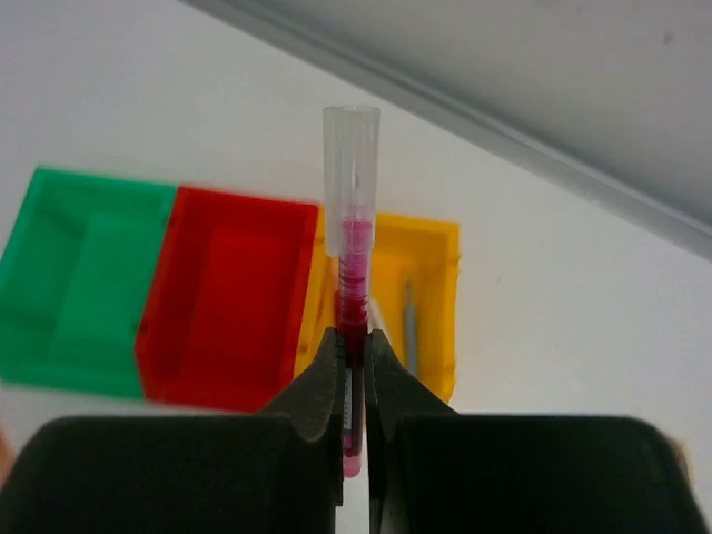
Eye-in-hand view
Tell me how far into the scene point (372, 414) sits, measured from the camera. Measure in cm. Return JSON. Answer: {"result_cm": 7.9}
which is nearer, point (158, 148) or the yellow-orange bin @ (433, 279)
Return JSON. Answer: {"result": "yellow-orange bin @ (433, 279)"}
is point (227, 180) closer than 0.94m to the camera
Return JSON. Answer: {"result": true}
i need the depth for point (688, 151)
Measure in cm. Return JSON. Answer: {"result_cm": 44.8}
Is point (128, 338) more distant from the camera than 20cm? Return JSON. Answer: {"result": true}
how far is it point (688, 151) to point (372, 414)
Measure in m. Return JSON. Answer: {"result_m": 0.521}
